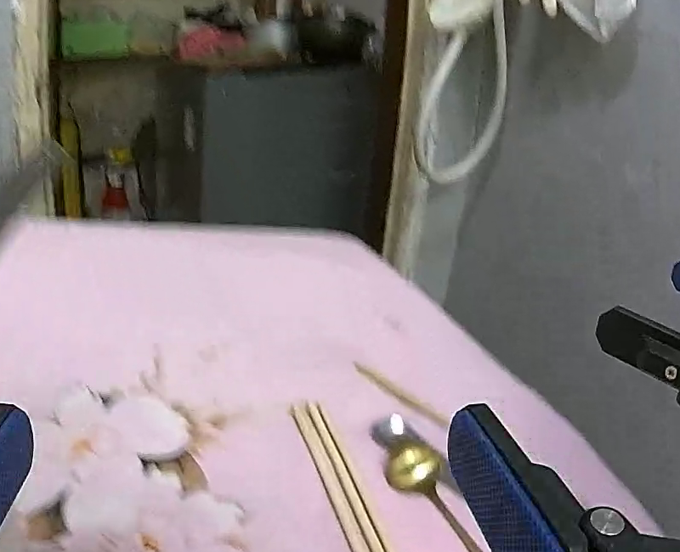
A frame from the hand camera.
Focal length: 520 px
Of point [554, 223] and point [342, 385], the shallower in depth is point [342, 385].
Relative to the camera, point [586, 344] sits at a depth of 813 millimeters.
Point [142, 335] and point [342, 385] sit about 138 millimeters from each other.
